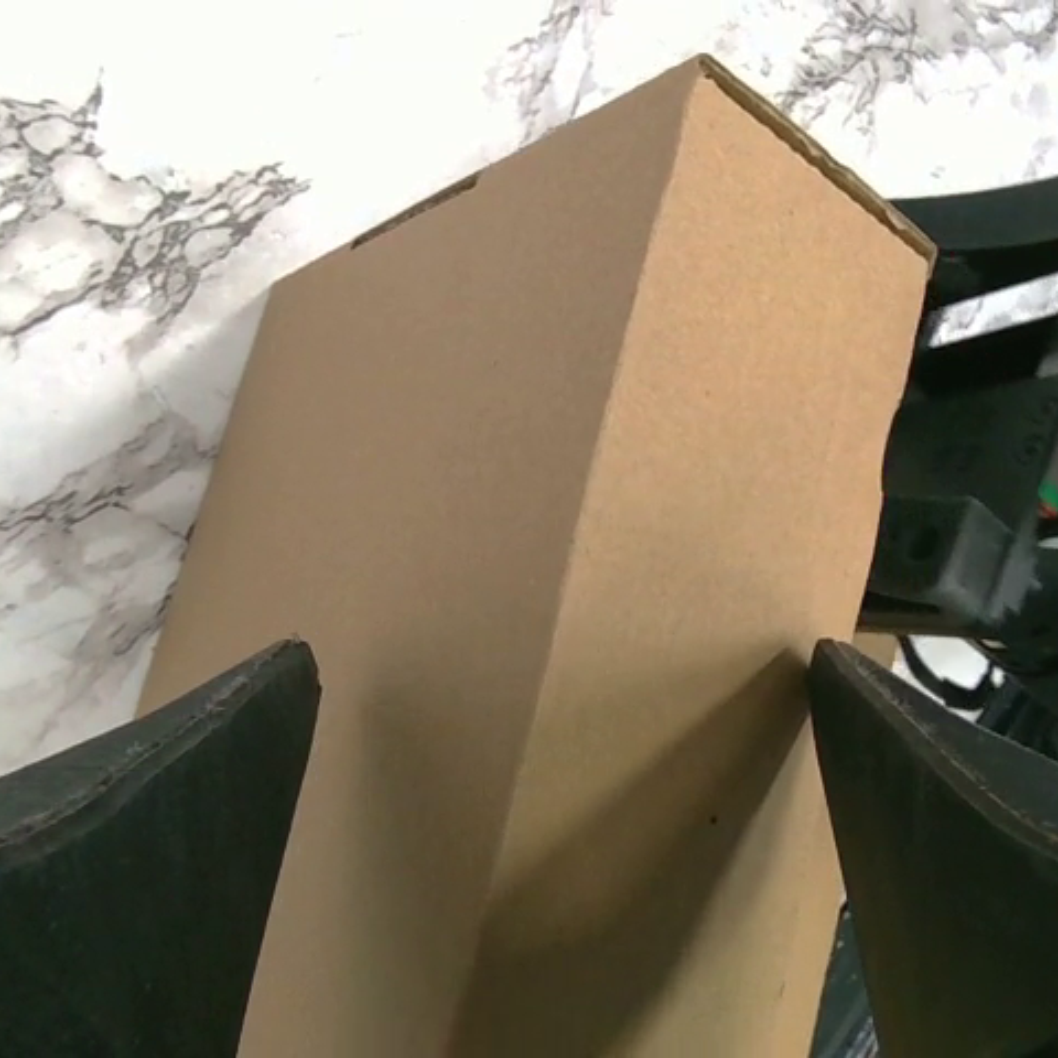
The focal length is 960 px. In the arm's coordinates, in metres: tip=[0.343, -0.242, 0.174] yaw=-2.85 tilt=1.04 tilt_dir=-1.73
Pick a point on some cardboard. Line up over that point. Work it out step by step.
Cardboard: pixel (541, 505)
Going straight down, the gripper lands at: (559, 660)
Gap right in the image ~ -0.012 m
Gap up in the image ~ 0.023 m
Image right, in the arm's axes = (cos(yaw), sin(yaw)) = (cos(-2.85), sin(-2.85)) = (-0.958, -0.287)
Image up, in the arm's axes = (-sin(yaw), cos(yaw)) = (0.287, -0.958)
Move = gap right * image right + gap up * image up = -0.012 * (-0.958, -0.287) + 0.023 * (0.287, -0.958) = (0.018, -0.019) m
Goal = tip + move = (0.343, -0.242) + (0.018, -0.019) = (0.361, -0.261) m
Distance to move = sqrt(0.018**2 + (-0.019)**2) = 0.026 m
Lined up before the move (within 0.02 m)? 0.026 >= 0.02, so no
